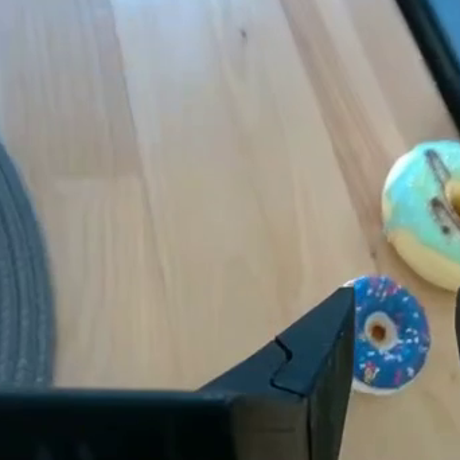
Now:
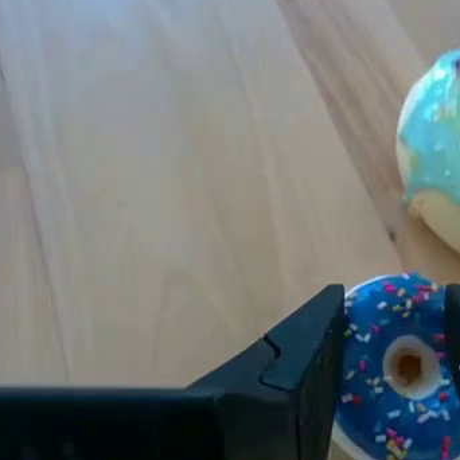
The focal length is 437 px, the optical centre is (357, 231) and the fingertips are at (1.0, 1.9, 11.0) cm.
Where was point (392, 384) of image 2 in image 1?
[370, 338]
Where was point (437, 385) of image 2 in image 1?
[395, 343]
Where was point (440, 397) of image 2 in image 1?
[396, 349]
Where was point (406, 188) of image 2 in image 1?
[386, 224]
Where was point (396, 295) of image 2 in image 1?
[376, 288]
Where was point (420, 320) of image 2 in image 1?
[389, 305]
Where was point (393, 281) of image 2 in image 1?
[374, 280]
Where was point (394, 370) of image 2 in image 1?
[370, 332]
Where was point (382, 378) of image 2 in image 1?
[364, 334]
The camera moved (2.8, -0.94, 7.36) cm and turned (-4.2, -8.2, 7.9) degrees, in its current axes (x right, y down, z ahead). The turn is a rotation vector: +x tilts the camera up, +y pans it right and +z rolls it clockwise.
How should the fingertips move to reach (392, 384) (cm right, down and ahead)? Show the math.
In image 1: (370, 338)
Lens distortion: small
Corrected for the turn = (370, 338) rotated by (4.2, 8.2, -7.9) degrees = (445, 299)
Shift in y = 299 - 384 = -85 px
Pixels from centre = 299 - 231 = 68 px
Depth = (focal length × move down - pixels from centre × move ahead) / shift = (437 × (-0.94) - 68 × 7.36) / (-85) = (-410.78 - 500.48) / (-85) = -911.26 / (-85) = 10.7 cm
Right of the camera = (x - centre x) × depth / focal length = (392 - 357) × 10.7 / 437 = 0.9 cm
Down from the camera = (y - centre y) × depth / focal length = (384 - 231) × 10.7 / 437 = 3.7 cm
Offset = (right, down, depth) - fingertips = (0.9, 3.7, 10.7) - (1.0, 1.9, 11.0) = (-0.1, 1.8, -0.3) cm
Between the fingers? maybe
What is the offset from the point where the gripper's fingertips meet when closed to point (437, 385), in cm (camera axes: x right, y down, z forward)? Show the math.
In image 1: (395, 343)
Lens distortion: small
Corrected for the turn = (395, 343) rotated by (4.2, 8.2, -7.9) degrees = (471, 301)
Shift in y = 301 - 385 = -84 px
Pixels from centre = 301 - 231 = 70 px
Depth = (focal length × move down - pixels from centre × move ahead) / shift = (437 × (-0.94) - 70 × 7.36) / (-84) = (-410.78 - 515.2) / (-84) = -925.98 / (-84) = 11.0 cm
Right of the camera = (x - centre x) × depth / focal length = (437 - 357) × 11.0 / 437 = 2.0 cm
Down from the camera = (y - centre y) × depth / focal length = (385 - 231) × 11.0 / 437 = 3.9 cm
Offset = (right, down, depth) - fingertips = (2.0, 3.9, 11.0) - (1.0, 1.9, 11.0) = (1.0, 2.0, 0.0) cm
Between the fingers? no
